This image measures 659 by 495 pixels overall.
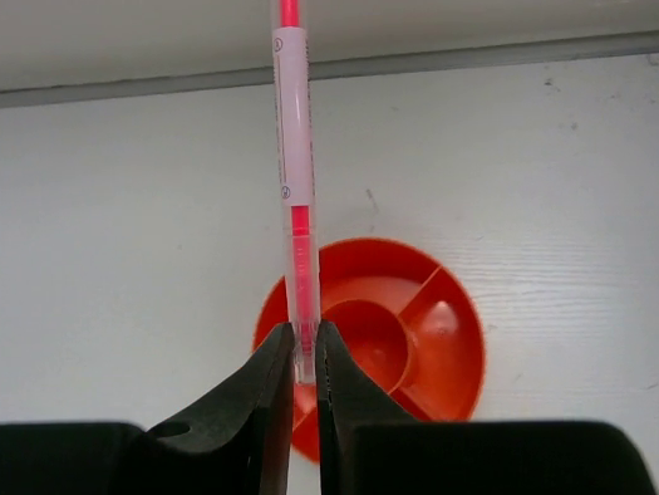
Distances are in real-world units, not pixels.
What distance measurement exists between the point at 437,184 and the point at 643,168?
0.160 metres

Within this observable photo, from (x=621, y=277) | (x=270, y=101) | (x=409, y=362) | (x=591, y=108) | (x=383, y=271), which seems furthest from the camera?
(x=270, y=101)

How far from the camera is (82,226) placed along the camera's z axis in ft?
1.616

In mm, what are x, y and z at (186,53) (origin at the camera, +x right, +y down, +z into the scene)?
(-140, -189, 490)

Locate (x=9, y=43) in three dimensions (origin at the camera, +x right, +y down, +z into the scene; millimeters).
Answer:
(-312, -199, 485)

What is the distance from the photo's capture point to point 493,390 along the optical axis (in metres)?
0.373

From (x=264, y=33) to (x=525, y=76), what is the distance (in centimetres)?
23.5

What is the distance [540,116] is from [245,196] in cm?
26.6

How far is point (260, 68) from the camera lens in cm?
50.3

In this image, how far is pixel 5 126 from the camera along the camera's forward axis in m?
0.550

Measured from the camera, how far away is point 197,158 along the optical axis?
48.4 centimetres

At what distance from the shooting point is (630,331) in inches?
14.35

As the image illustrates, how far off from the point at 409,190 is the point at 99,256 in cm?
30.2

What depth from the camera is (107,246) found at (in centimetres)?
48.0

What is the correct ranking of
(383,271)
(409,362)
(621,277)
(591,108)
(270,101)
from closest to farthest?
1. (409,362)
2. (383,271)
3. (621,277)
4. (591,108)
5. (270,101)

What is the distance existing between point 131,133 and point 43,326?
0.210 m

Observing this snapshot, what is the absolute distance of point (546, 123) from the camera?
41.9cm

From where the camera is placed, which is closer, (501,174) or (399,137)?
(501,174)

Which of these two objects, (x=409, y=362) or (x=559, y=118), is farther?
(x=559, y=118)

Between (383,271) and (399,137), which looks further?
(399,137)

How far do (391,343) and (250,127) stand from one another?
0.270 m

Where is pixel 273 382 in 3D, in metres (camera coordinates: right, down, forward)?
(-0.011, 0.026, 0.095)

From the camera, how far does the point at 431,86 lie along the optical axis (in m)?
0.451
